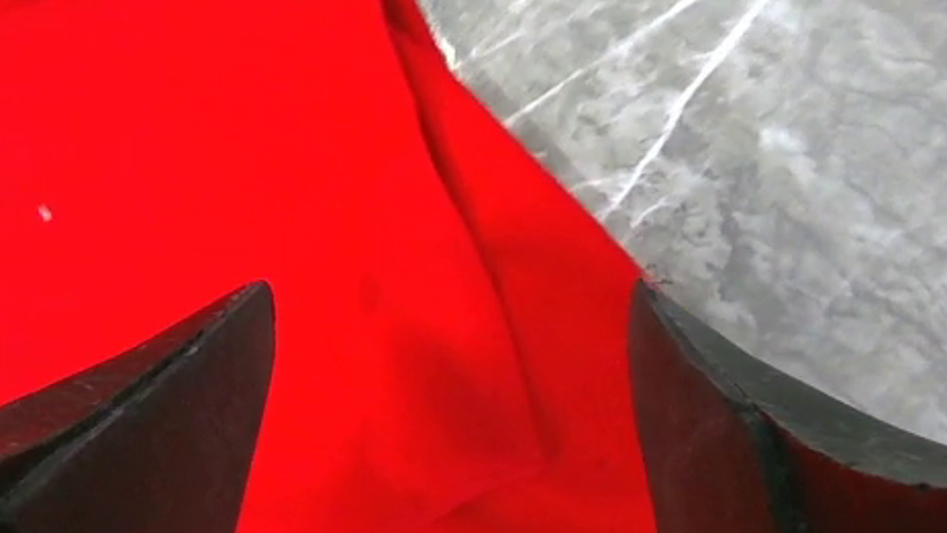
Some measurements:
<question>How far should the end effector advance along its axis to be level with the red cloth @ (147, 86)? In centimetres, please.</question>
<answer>around 7.7cm</answer>
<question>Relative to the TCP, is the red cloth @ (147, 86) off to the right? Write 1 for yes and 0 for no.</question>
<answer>0</answer>
